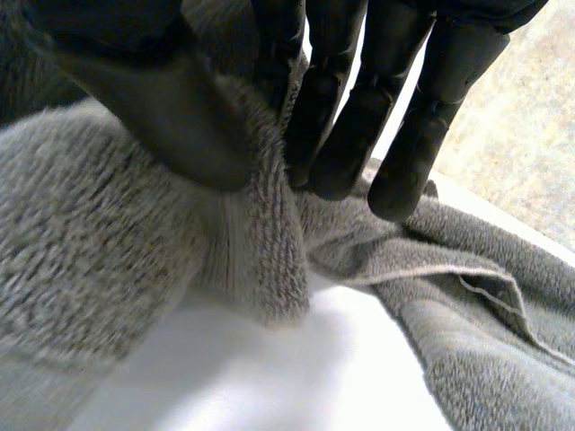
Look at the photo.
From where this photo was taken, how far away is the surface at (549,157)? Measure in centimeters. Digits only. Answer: 56.9
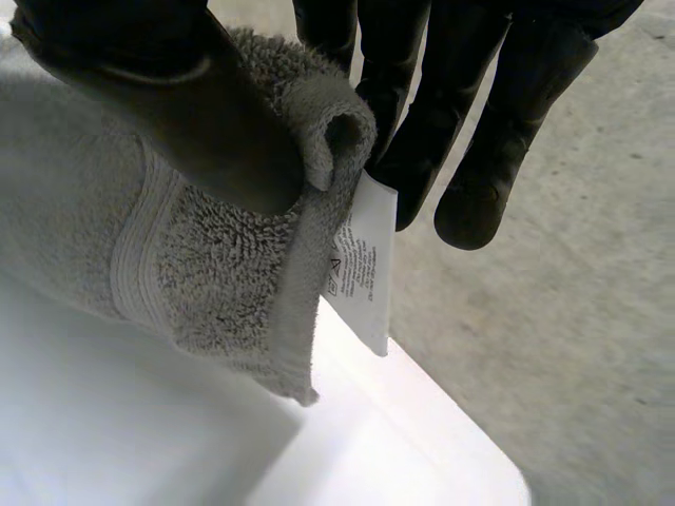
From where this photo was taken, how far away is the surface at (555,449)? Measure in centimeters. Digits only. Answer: 64.3
